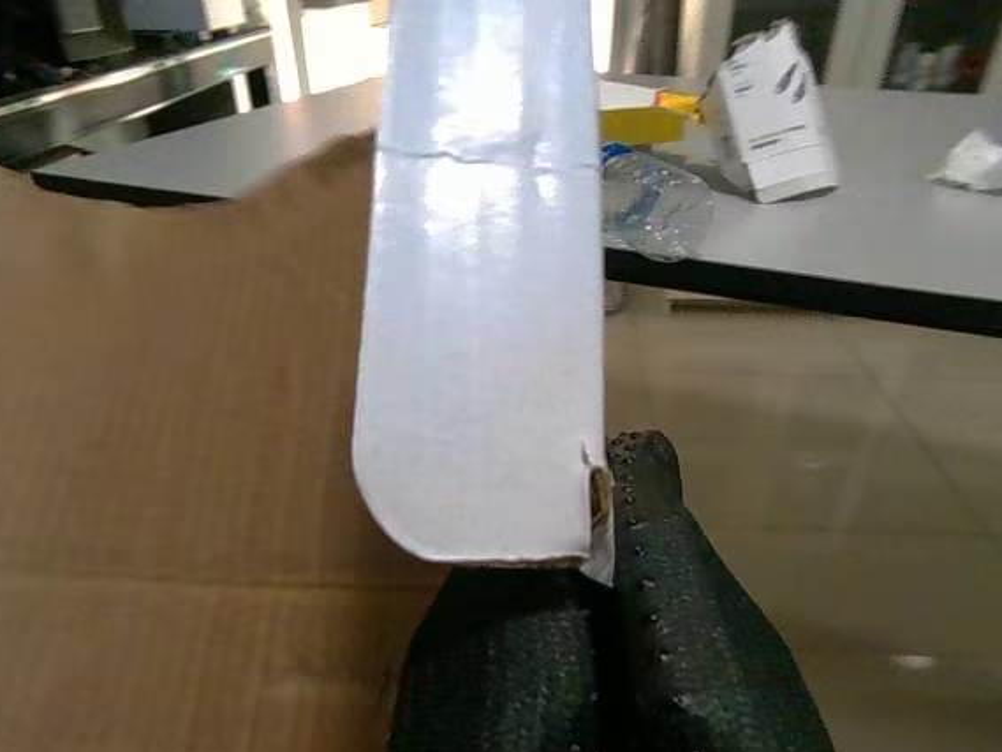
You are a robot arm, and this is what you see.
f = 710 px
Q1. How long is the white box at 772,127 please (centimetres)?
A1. 10.5 cm

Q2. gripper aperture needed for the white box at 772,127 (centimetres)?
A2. 7.2 cm

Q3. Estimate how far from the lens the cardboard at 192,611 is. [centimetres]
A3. 12.7 cm

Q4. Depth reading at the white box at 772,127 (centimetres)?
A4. 46.3 cm

